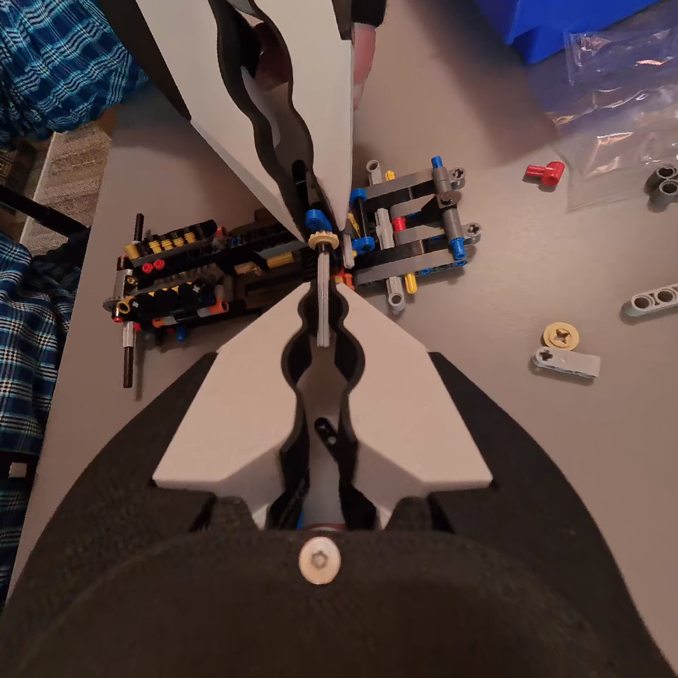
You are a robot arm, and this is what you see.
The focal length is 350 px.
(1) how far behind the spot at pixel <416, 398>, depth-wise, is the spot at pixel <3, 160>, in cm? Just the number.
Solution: 144.0
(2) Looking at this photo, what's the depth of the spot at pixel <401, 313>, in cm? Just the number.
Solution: 17.9
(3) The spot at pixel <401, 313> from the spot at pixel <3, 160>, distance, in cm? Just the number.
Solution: 225.2
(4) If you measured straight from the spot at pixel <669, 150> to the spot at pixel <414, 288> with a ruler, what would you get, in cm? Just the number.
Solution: 11.9
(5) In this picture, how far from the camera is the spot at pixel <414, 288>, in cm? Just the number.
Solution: 17.2
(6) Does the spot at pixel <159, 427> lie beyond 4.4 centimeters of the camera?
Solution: yes
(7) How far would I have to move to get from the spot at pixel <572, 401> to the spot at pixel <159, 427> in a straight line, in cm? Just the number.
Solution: 15.4
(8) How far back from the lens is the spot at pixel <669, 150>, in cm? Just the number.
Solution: 15.1
